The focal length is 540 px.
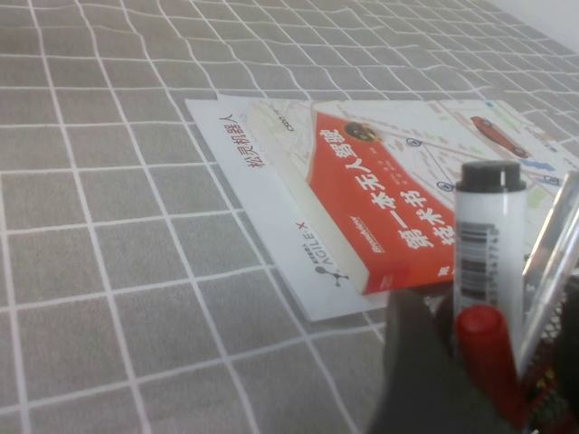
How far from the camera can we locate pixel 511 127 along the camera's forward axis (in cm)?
45.1

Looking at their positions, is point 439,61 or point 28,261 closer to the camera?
point 28,261

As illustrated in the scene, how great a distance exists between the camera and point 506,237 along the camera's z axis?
12.3 cm

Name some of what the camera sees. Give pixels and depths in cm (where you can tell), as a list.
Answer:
- red-capped pen [488,349]
- white marker [488,235]: 12.4 cm

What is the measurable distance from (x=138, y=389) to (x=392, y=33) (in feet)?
1.788

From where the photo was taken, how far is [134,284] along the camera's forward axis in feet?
0.849

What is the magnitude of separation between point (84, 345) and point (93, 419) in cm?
3.5

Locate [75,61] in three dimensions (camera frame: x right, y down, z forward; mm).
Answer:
(-156, -122, 415)

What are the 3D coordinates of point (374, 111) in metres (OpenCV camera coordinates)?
(0.071, -0.085, 0.418)

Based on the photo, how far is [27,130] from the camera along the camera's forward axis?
1.099 ft

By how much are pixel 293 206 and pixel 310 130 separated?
0.233 ft

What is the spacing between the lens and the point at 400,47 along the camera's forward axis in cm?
61.0

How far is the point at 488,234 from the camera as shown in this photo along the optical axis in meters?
0.124

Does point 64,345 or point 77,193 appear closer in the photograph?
point 64,345

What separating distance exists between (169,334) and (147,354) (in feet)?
0.045

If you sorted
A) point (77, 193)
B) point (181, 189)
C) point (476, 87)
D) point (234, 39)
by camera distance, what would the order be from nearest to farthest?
1. point (77, 193)
2. point (181, 189)
3. point (234, 39)
4. point (476, 87)

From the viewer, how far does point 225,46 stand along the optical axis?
503 millimetres

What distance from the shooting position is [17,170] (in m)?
0.304
